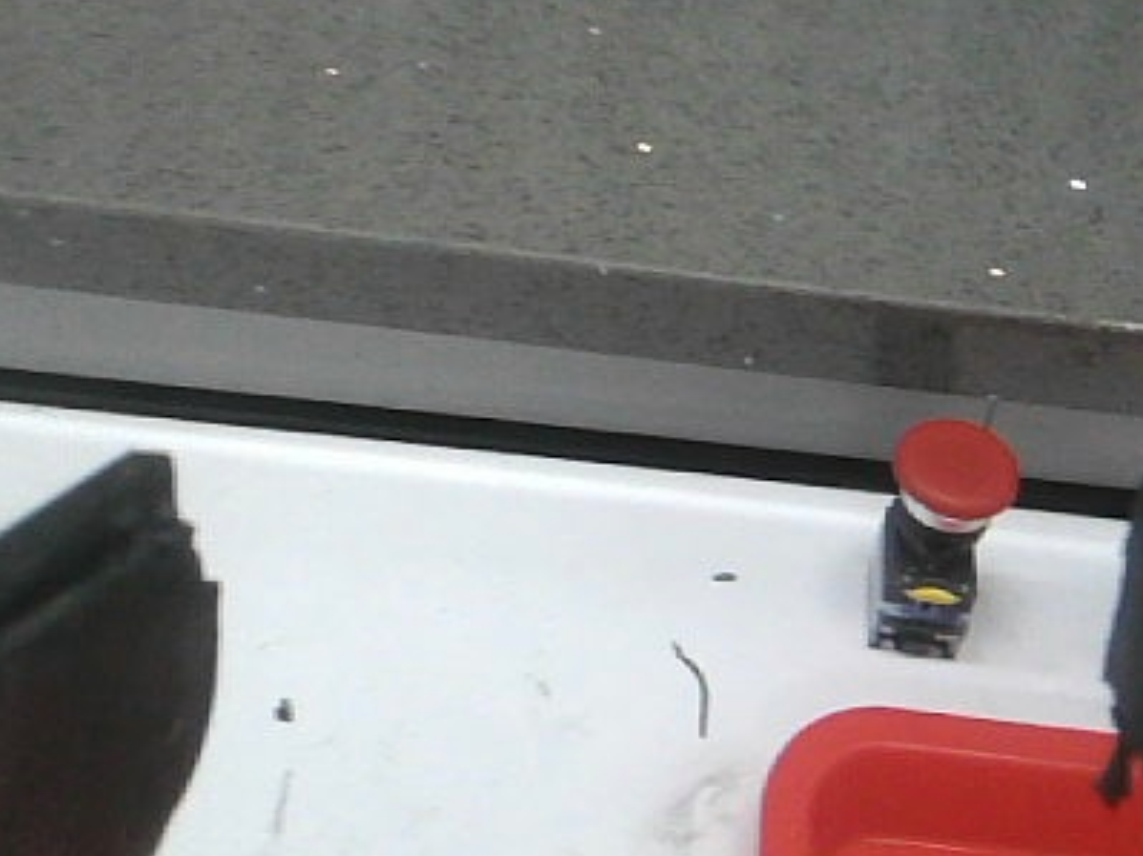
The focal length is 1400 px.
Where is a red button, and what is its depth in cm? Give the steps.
Position in the image: (952, 465)
Edges: (895, 469), (1018, 469)
Apparent size = 1018 − 895 = 123 px
Actual size ≈ 3.8 cm
Depth = focal length × actual size ÷ apparent size = 1400 × 3.8 ÷ 123 = 43.3 cm
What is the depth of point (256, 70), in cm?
54.2
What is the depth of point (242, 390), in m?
0.52
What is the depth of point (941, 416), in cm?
49.4
